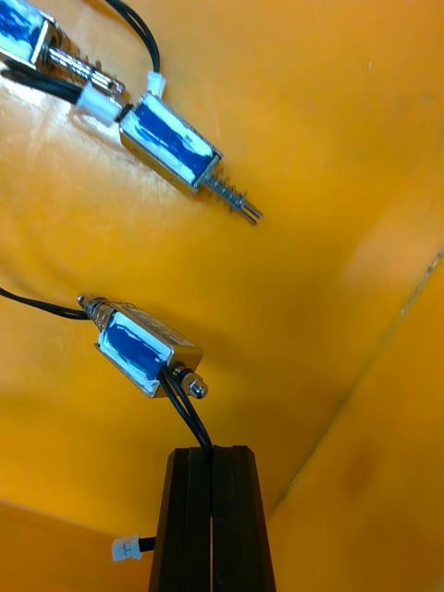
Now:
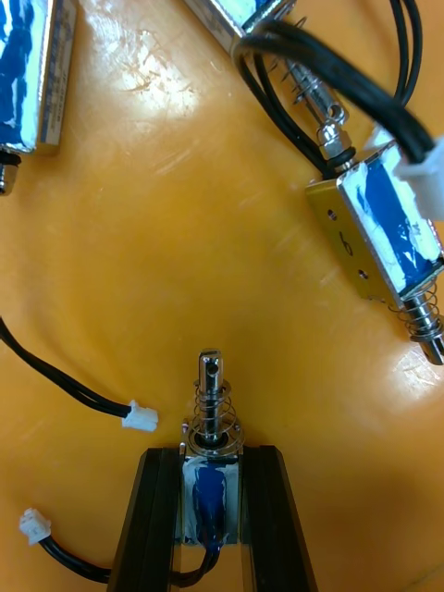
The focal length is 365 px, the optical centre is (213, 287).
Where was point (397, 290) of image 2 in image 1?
[189, 181]
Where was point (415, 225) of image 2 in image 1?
[186, 136]
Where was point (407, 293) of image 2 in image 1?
[197, 181]
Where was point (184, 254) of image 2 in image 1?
[68, 211]
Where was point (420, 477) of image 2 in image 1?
[306, 319]
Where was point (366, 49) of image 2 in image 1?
[125, 40]
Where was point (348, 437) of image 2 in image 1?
[236, 304]
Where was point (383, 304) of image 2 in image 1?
[215, 200]
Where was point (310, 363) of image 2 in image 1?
[183, 257]
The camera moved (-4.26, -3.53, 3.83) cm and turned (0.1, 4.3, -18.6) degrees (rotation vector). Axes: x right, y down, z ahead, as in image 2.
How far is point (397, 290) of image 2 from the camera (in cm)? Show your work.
In image 1: (189, 181)
Lens distortion: small
Corrected for the turn = (189, 181) rotated by (-0.1, -4.3, 18.6) degrees = (197, 175)
Parallax in x = 197 - 397 = -200 px
Pixels from centre = 197 - 213 = -16 px
Depth = (focal length * move right - pixels from centre * move ahead) / parallax = (365 * (-4.26) - (-16) * 3.83) / (-200) = (-1554.9 - (-61.28)) / (-200) = -1493.62 / (-200) = 7.5 cm
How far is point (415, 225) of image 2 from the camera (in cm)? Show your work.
In image 1: (186, 136)
Lens distortion: small
Corrected for the turn = (186, 136) rotated by (-0.1, -4.3, 18.6) degrees = (209, 131)
Parallax in x = 209 - 415 = -206 px
Pixels from centre = 209 - 213 = -4 px
Depth = (focal length * move right - pixels from centre * move ahead) / parallax = (365 * (-4.26) - (-4) * 3.83) / (-206) = (-1554.9 - (-15.32)) / (-206) = -1539.58 / (-206) = 7.5 cm
